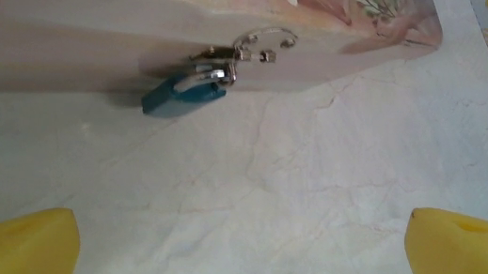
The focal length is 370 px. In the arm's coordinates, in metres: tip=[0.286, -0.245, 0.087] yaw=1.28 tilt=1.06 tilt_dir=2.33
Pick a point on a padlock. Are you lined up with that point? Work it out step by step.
Padlock: pixel (182, 93)
Where the gripper would land if it went straight down: (122, 235)
Offset right in the picture ≈ -0.002 m
Offset up in the picture ≈ 0.046 m
Picture right, in the arm's axes = (cos(yaw), sin(yaw)) = (cos(1.28), sin(1.28)) = (0.287, 0.958)
Picture up, in the arm's axes = (-sin(yaw), cos(yaw)) = (-0.958, 0.287)
Move = offset right × picture right + offset up × picture up = -0.002 × (0.287, 0.958) + 0.046 × (-0.958, 0.287) = (-0.045, 0.011) m
Goal = tip + move = (0.286, -0.245) + (-0.045, 0.011) = (0.241, -0.234) m
Distance to move = √((-0.045)² + 0.011²) = 0.046 m
Lined up (within 0.02 m)? 0.046 ≥ 0.02, so no
